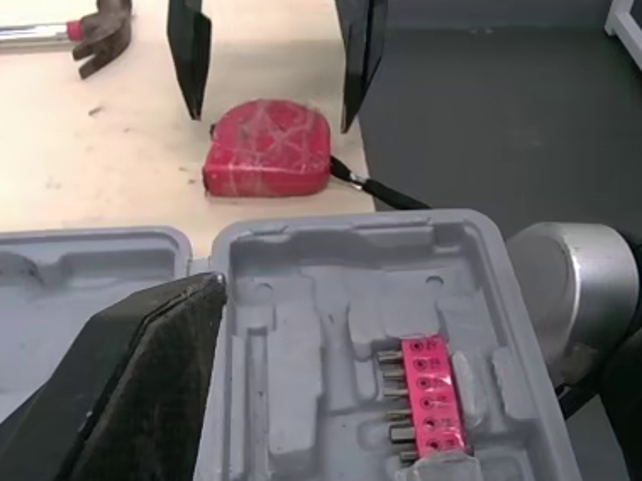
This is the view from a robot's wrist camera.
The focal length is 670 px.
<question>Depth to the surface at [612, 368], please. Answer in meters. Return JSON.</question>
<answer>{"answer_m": 0.308}</answer>
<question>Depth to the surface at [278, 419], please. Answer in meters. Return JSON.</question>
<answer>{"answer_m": 0.225}</answer>
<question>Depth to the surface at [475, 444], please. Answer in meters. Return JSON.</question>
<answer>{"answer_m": 0.221}</answer>
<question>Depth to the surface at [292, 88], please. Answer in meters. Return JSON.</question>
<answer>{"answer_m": 0.378}</answer>
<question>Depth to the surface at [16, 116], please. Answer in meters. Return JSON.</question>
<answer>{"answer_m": 0.365}</answer>
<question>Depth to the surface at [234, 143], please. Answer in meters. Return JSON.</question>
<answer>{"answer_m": 0.319}</answer>
